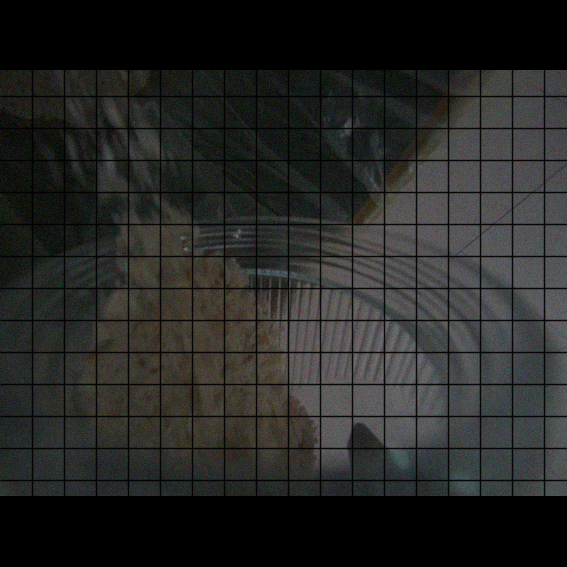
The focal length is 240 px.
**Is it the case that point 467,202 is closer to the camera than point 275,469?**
Nope

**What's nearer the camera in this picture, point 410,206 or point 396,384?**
Point 396,384

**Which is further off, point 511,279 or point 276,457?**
Point 511,279

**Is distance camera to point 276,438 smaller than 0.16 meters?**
Yep

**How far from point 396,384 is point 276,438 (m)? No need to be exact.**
0.06 meters

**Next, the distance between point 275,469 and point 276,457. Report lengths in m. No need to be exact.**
0.01 meters

